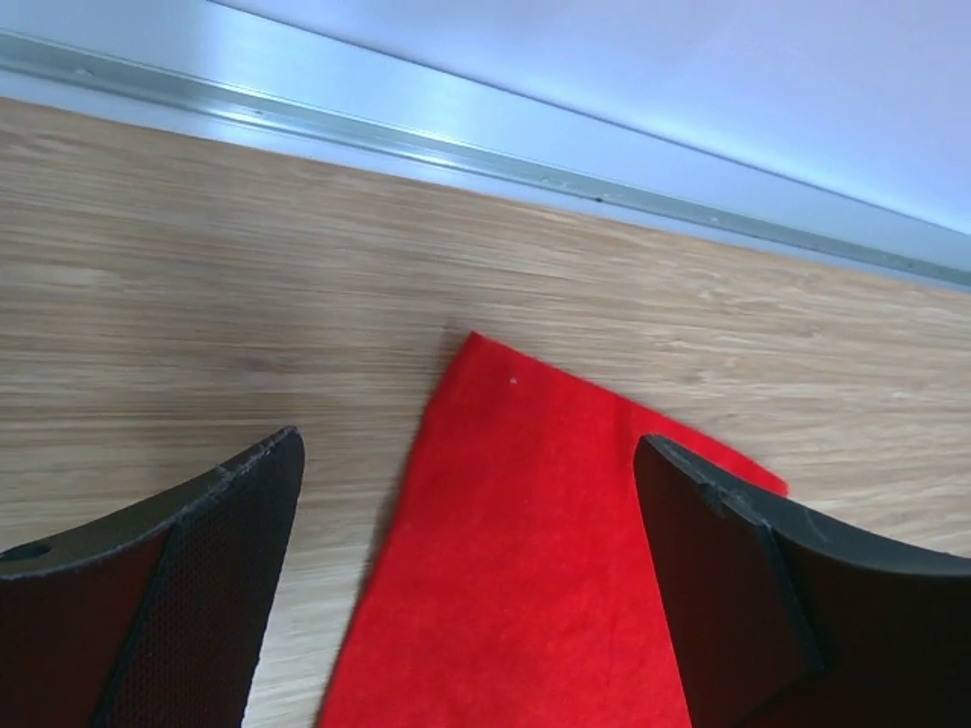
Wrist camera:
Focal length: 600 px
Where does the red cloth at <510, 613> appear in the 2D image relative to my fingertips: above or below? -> below
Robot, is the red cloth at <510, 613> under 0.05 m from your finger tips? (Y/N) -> N
